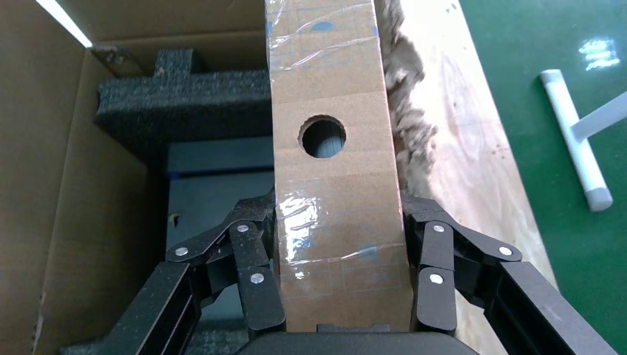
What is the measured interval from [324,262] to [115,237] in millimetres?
350

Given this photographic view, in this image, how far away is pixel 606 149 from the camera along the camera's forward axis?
1092mm

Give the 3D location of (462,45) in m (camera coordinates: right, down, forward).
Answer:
(0.495, -0.457, 1.079)

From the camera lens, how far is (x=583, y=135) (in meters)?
1.069

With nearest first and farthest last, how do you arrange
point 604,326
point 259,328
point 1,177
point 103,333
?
point 259,328
point 1,177
point 103,333
point 604,326

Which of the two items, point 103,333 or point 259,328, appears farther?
point 103,333

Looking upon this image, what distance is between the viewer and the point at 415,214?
4.89 inches

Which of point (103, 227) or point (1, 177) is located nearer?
point (1, 177)

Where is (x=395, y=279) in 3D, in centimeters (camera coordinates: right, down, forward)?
(3.0, 3.7, 12.2)

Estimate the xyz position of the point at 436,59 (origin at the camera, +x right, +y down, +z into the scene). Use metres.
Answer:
(0.401, -0.403, 1.063)

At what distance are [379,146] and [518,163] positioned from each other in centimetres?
116.3

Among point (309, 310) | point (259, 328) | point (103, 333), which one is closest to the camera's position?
point (259, 328)

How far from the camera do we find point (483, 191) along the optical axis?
949 mm

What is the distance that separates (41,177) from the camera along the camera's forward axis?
282 millimetres

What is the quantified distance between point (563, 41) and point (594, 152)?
47.4 centimetres

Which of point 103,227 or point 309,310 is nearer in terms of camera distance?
point 309,310

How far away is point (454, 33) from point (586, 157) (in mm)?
604

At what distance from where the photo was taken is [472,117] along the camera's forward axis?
1.011 meters

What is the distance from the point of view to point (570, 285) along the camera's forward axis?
982 mm

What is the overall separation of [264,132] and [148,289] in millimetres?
327

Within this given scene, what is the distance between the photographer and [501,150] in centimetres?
98.2

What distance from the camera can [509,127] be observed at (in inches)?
44.09

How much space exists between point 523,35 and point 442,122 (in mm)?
602
